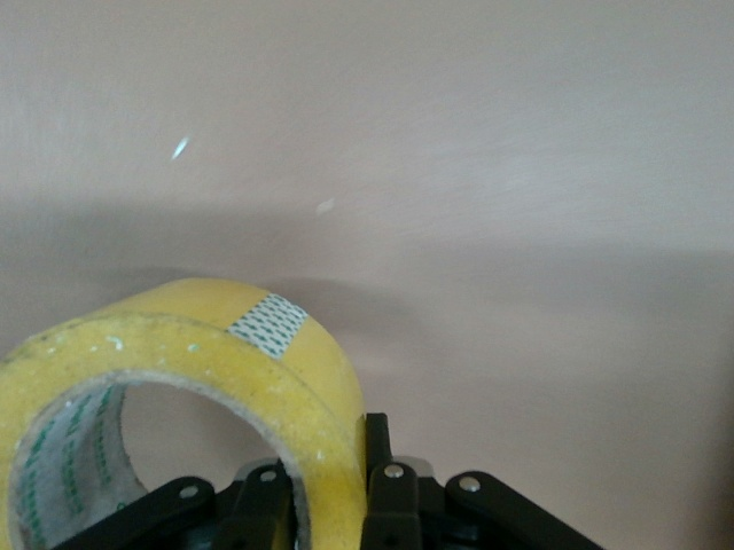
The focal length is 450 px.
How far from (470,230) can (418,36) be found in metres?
0.084

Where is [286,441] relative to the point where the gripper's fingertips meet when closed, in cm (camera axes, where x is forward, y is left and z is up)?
(-5.3, 1.0, 1.8)

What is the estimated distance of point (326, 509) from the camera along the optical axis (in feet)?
0.375

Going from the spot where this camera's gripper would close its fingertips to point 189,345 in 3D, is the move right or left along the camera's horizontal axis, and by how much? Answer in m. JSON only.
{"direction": "left", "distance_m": 0.032}

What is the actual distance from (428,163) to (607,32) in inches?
3.71

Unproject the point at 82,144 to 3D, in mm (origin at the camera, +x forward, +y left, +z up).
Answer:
(178, 116, 53)

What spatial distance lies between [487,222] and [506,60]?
69 mm

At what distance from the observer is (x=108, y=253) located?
18.6cm

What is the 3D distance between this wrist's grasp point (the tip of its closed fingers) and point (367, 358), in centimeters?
4.7

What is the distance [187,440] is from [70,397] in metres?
0.103

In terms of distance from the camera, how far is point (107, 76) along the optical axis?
174 mm

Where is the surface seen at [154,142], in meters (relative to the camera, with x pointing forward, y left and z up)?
(0.180, 0.088, 0.055)

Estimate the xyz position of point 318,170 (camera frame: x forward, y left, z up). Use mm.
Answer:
(188, 22, 45)

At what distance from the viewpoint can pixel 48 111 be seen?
175 millimetres

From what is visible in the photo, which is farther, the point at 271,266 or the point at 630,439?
the point at 630,439

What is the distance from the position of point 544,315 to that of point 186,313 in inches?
6.35

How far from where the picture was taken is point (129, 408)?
0.197 meters

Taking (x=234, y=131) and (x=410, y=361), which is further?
(x=410, y=361)

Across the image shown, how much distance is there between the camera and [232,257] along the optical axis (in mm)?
191

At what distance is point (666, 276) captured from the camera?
0.689 ft

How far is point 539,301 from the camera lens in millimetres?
207

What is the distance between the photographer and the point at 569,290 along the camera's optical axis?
0.679ft

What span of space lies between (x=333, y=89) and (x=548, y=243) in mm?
117

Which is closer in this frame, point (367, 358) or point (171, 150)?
point (171, 150)

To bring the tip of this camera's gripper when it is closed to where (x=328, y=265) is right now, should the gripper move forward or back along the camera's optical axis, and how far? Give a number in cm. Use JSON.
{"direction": "forward", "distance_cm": 3.1}
